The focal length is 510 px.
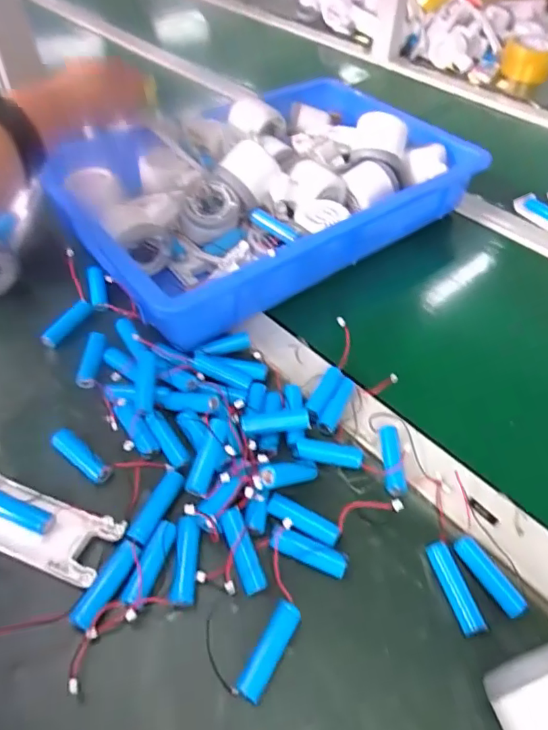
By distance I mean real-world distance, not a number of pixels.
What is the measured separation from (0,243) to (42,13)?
96.3 centimetres

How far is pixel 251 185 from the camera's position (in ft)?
1.66

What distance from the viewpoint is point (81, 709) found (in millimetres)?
305

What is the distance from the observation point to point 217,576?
340 millimetres

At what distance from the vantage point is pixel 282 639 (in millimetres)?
312

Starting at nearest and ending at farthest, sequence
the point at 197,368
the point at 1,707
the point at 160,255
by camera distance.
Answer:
1. the point at 1,707
2. the point at 197,368
3. the point at 160,255

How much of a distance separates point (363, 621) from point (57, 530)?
205 mm

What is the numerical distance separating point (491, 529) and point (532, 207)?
43.9cm

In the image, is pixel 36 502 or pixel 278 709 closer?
pixel 278 709

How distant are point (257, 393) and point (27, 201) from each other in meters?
0.30

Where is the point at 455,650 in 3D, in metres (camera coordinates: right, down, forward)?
(0.109, 0.168, 0.318)

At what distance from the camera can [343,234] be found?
1.477 feet

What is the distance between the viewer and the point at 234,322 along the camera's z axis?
0.45 m

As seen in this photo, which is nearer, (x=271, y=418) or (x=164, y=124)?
(x=271, y=418)

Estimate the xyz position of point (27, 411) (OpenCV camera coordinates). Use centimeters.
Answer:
(-19.6, 3.5, 42.1)

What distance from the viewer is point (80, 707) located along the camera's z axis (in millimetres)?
306

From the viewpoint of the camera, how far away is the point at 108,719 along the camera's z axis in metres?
0.30

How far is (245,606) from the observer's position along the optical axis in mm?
334

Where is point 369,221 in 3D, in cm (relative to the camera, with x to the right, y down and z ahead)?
(8.9, -13.5, 45.9)

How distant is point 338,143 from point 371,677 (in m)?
0.50

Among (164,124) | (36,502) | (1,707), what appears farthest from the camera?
(164,124)

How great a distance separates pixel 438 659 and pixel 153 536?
0.19 m

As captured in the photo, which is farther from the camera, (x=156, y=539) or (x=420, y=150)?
(x=420, y=150)
